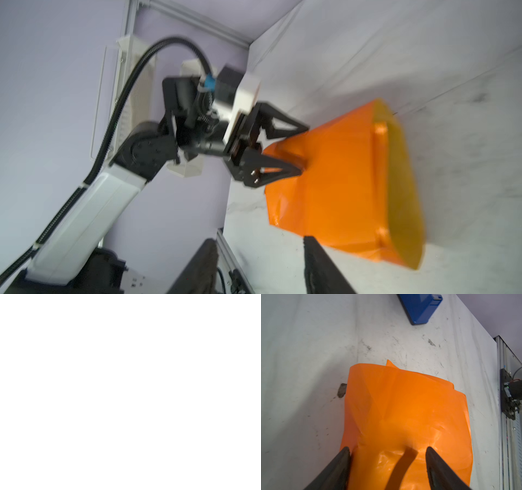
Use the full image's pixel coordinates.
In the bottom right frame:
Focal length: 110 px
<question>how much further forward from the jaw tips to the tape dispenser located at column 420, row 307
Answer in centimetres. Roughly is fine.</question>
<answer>25 cm</answer>
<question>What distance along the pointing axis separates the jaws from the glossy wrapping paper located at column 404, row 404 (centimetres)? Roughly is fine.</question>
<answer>3 cm</answer>
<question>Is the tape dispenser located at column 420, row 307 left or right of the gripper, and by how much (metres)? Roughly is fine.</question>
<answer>0.07 m to the right</answer>
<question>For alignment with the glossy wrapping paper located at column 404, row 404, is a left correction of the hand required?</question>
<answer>no</answer>
